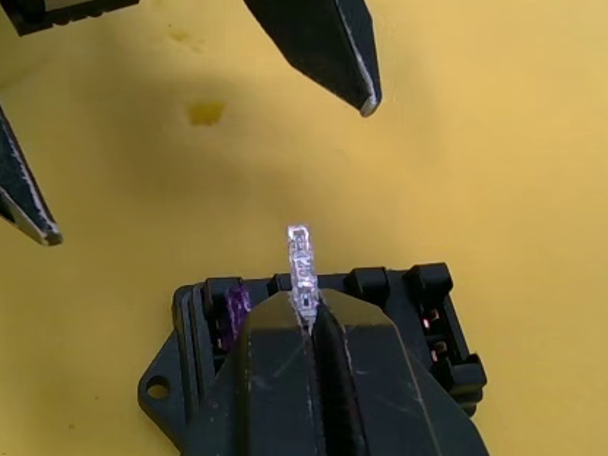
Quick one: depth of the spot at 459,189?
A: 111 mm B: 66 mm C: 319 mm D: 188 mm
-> D
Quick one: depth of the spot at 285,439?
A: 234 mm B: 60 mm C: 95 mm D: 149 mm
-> B
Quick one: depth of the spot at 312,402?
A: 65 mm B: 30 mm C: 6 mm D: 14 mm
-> A
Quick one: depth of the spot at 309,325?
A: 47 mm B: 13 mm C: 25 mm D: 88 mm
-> D
